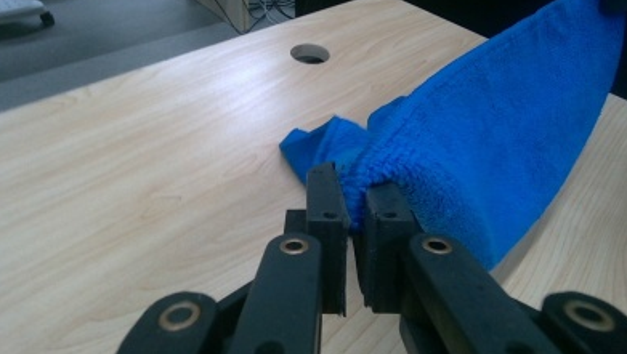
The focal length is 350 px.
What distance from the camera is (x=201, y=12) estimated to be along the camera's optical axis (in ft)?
5.692

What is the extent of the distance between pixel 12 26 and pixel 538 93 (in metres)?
2.008

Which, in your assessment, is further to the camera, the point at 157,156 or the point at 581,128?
the point at 157,156

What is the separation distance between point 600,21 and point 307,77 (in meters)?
0.260

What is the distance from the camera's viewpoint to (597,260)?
26.9 centimetres

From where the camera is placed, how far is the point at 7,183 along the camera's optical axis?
26.4 cm

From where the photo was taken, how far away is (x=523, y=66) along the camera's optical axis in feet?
0.619

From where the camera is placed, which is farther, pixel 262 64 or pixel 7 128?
pixel 262 64

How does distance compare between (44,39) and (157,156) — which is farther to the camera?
(44,39)

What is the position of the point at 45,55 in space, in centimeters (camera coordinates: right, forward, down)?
(-107.5, 136.7, -48.9)

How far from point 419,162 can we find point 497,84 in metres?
0.093

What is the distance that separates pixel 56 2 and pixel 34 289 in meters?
2.021

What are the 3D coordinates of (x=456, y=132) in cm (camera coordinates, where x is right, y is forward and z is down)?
(6.4, 15.6, -2.0)

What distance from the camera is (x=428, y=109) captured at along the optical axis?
141 mm

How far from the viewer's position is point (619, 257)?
0.897 ft

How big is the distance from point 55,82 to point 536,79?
60.88 inches

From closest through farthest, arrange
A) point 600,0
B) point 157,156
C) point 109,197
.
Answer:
1. point 600,0
2. point 109,197
3. point 157,156

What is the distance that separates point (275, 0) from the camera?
6.079 ft

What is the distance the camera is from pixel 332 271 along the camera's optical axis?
0.081 m

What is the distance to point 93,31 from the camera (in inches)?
59.78

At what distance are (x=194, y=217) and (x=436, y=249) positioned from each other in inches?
8.65

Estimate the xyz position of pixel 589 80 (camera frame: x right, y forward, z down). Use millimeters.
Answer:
(177, 222, -62)

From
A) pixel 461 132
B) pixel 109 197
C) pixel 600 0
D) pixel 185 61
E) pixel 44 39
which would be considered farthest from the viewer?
pixel 44 39
